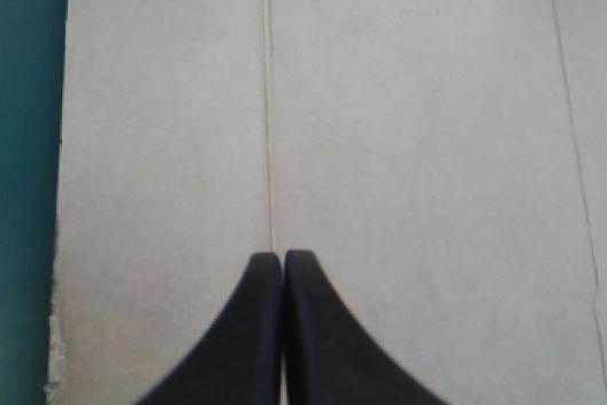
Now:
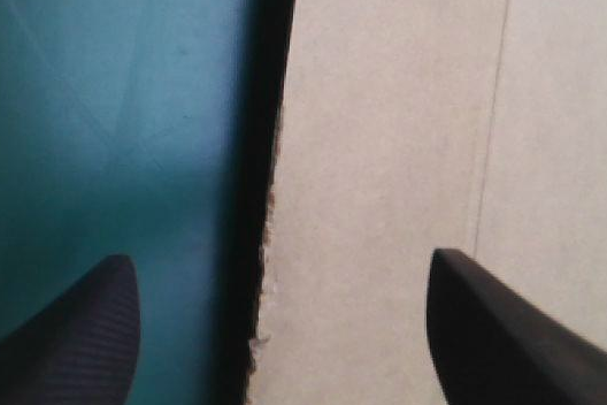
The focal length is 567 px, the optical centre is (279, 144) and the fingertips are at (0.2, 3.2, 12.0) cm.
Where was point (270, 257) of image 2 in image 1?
[56, 322]
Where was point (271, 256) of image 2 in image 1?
[57, 322]
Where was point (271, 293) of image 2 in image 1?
[60, 349]
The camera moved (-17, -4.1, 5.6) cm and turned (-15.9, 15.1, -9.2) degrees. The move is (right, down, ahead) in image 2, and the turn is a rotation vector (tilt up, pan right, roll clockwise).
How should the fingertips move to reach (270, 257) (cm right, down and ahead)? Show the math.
Match in image 1: (56, 322)
Lens distortion: small
Without the rotation = (56, 322) rotated by (15.9, -15.1, 9.2) degrees = (-144, 119)
Parallax in x = -144 - 270 = -414 px
Pixels from centre = -144 - 279 = -423 px
Depth = (focal length * move right - pixels from centre * move ahead) / parallax = (567 * (-17) - (-423) * 5.6) / (-414) = (-9639 - (-2368.8)) / (-414) = -7270.2 / (-414) = 17.6 cm
Right of the camera = (x - centre x) * depth / focal length = (270 - 279) * 17.6 / 567 = -0.3 cm
Down from the camera = (y - centre y) * depth / focal length = (257 - 144) * 17.6 / 567 = 3.5 cm
From the fingertips = (right, down, depth) - fingertips = (-0.3, 3.5, 17.6) - (0.2, 3.2, 12.0) = (-0.5, 0.3, 5.6) cm
Between the fingers? no
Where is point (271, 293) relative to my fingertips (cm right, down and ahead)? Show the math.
Match in image 1: (60, 349)
Lens distortion: small
Without the rotation = (60, 349) rotated by (15.9, -15.1, 9.2) degrees = (-139, 148)
Parallax in x = -139 - 271 = -410 px
Pixels from centre = -139 - 279 = -418 px
Depth = (focal length * move right - pixels from centre * move ahead) / parallax = (567 * (-17) - (-418) * 5.6) / (-410) = (-9639 - (-2340.8)) / (-410) = -7298.2 / (-410) = 17.8 cm
Right of the camera = (x - centre x) * depth / focal length = (271 - 279) * 17.8 / 567 = -0.3 cm
Down from the camera = (y - centre y) * depth / focal length = (293 - 144) * 17.8 / 567 = 4.7 cm
From the fingertips = (right, down, depth) - fingertips = (-0.3, 4.7, 17.8) - (0.2, 3.2, 12.0) = (-0.5, 1.5, 5.8) cm
Between the fingers? no
